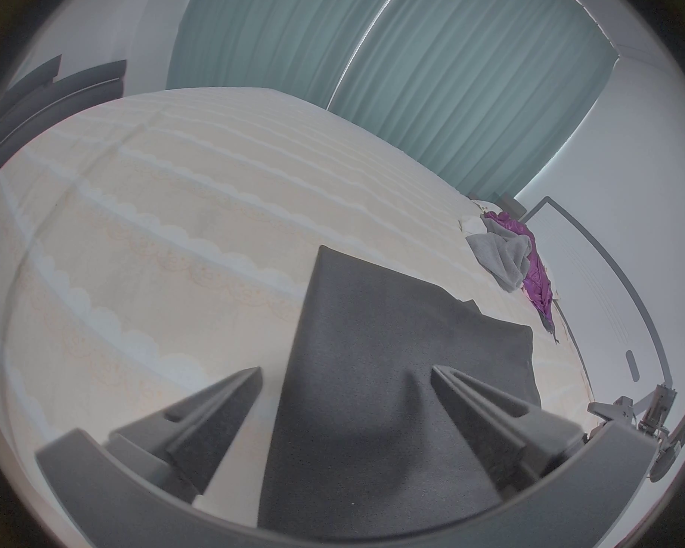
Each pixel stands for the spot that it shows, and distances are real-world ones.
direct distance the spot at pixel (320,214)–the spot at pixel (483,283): 31.3 centimetres
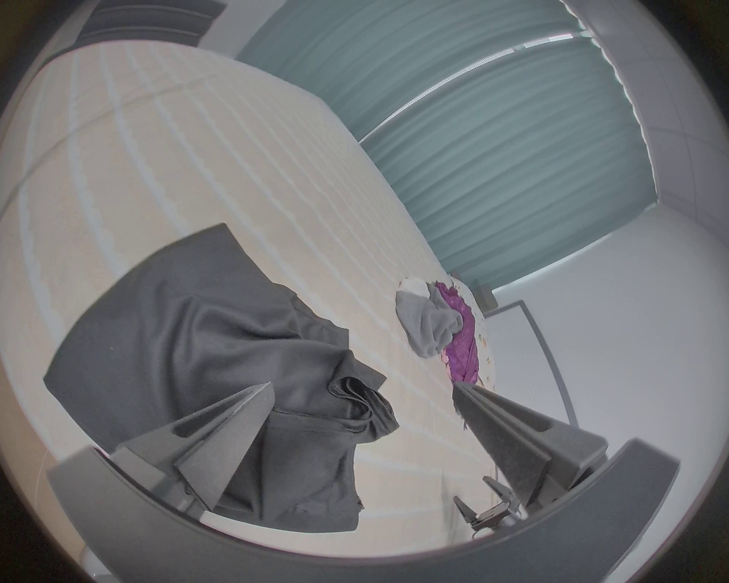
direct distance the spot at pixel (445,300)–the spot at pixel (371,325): 32.4 centimetres
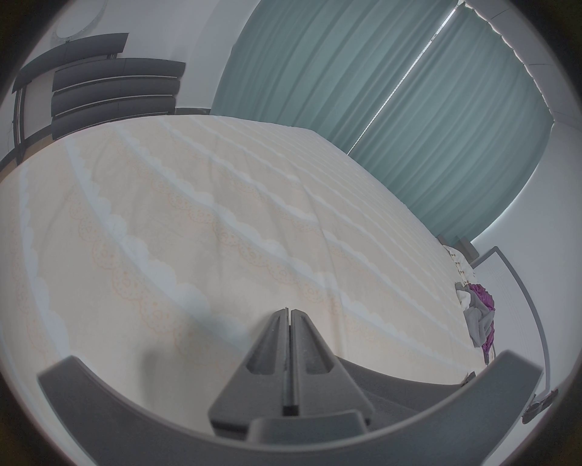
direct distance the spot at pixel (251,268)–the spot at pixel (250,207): 7.1 centimetres
